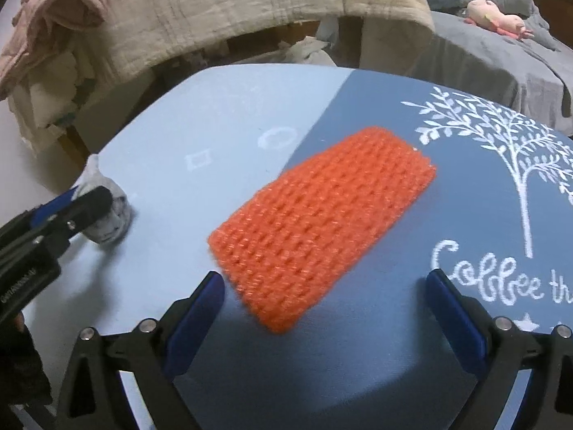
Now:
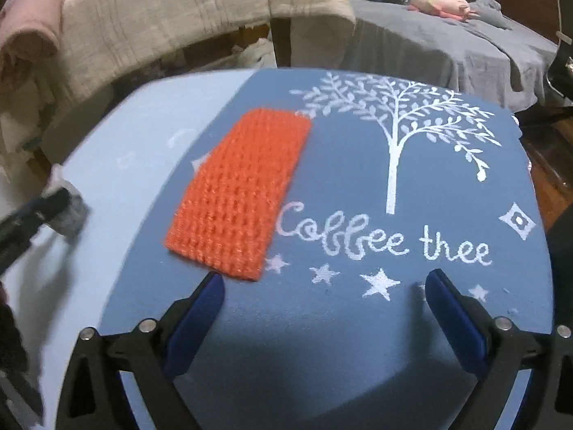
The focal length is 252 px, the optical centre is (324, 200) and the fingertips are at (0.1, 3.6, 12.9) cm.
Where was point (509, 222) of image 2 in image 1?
out of view
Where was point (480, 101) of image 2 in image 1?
[565, 138]
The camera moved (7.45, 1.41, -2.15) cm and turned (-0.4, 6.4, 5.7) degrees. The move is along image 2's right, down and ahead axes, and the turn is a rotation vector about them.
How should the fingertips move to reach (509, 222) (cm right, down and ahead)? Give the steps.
Same point in image 1: out of view, so can't triangulate
Depth by eye: about 13.7 cm
Right of the camera: about 12.6 cm
Down from the camera: about 1.5 cm
Offset = (right, down, depth) - fingertips = (12.6, 1.5, 13.7) - (0.1, 3.6, 12.9) = (12.5, -2.1, 0.8) cm
Would closing now pinch that exact spot? no
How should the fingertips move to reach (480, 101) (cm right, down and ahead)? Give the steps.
Same point in image 1: (565, 138)
Lens distortion: too large to triangulate
Depth by eye: about 23.1 cm
Right of the camera: about 17.9 cm
Down from the camera: about -11.3 cm
Offset = (right, down, depth) - fingertips = (17.9, -11.3, 23.1) - (0.1, 3.6, 12.9) = (17.8, -14.9, 10.2) cm
Would closing now pinch that exact spot? no
